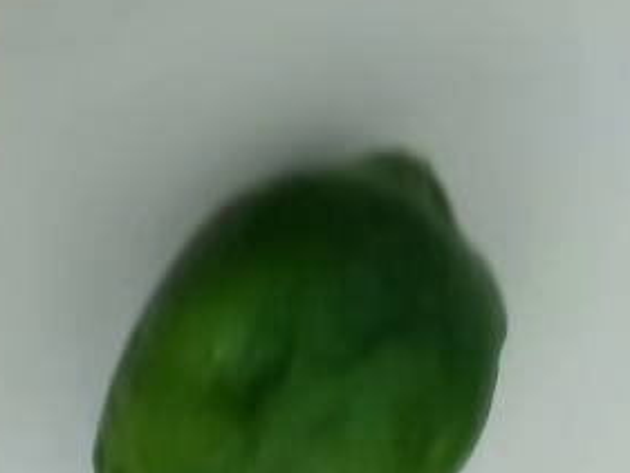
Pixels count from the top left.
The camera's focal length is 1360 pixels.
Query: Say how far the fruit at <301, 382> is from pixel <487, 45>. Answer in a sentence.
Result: Pixel <487, 45> lies at a distance from the fruit at <301, 382> of about 3.3in.
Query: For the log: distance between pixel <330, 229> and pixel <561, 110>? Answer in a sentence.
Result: distance from pixel <330, 229> to pixel <561, 110> is roughly 2.3in
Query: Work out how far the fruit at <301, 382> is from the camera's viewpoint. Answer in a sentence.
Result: The range from the camera to the fruit at <301, 382> is 8.1in.
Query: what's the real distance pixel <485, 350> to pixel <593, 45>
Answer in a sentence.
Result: Measured point to point, pixel <485, 350> and pixel <593, 45> are 2.5in apart.
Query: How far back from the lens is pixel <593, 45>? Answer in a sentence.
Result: Pixel <593, 45> has a depth from the camera of 10.0in.
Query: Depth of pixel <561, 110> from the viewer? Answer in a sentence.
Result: Pixel <561, 110> is at a depth of 10.1in.
